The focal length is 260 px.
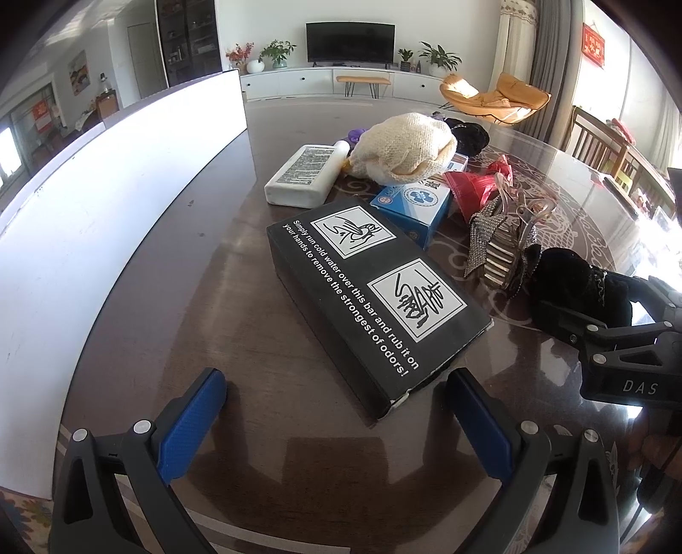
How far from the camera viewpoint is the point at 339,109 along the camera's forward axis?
37.2 centimetres

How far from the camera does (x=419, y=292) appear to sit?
0.330 ft

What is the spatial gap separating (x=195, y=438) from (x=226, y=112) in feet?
1.157

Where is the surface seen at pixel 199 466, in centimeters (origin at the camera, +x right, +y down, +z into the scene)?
(-6.1, 7.7, 8.9)

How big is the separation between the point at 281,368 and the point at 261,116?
439 millimetres

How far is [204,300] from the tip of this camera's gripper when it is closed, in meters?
0.083

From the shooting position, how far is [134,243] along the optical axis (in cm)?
16.8

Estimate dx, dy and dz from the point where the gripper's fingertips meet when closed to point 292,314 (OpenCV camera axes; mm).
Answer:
(-21, -25, 6)

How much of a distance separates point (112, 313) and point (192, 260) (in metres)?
0.074

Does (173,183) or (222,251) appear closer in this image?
(222,251)

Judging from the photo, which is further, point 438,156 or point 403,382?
point 438,156

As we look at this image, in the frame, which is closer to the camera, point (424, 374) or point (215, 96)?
point (424, 374)

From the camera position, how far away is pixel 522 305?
0.450 ft

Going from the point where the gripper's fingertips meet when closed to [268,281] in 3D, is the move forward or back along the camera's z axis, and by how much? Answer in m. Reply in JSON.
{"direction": "forward", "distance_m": 0.019}

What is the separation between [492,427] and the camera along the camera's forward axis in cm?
6.7

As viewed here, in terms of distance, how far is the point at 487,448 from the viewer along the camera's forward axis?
0.217 ft

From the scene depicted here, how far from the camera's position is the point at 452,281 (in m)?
0.106

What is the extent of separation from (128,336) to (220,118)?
0.275m

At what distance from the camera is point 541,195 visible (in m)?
0.226

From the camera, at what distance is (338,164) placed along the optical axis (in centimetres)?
20.5

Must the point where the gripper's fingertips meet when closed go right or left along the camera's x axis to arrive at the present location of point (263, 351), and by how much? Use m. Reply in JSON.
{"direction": "left", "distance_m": 0.034}

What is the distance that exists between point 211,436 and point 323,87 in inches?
115.96

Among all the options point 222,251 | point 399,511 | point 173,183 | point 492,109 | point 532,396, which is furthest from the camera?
point 492,109

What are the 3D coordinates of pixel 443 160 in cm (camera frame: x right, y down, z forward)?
(6.7, -8.3, 13.6)

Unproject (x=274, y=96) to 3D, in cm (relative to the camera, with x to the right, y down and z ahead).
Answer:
(-63.6, -214.1, 216.5)

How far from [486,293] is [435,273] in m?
0.062

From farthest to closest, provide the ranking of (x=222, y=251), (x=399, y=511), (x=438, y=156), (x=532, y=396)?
1. (x=222, y=251)
2. (x=438, y=156)
3. (x=532, y=396)
4. (x=399, y=511)
